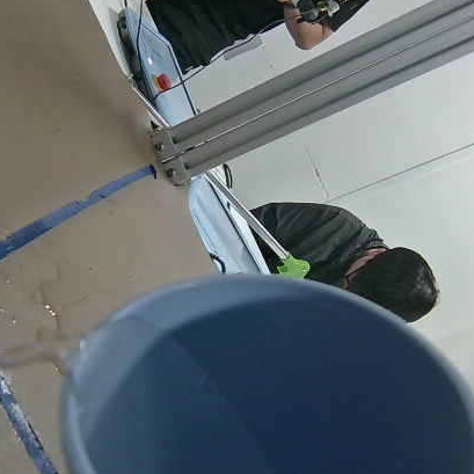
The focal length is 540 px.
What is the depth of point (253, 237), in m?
1.326
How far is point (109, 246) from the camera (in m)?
0.439
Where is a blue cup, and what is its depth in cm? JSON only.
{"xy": [195, 394], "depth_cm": 19.0}
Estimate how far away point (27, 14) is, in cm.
46.2
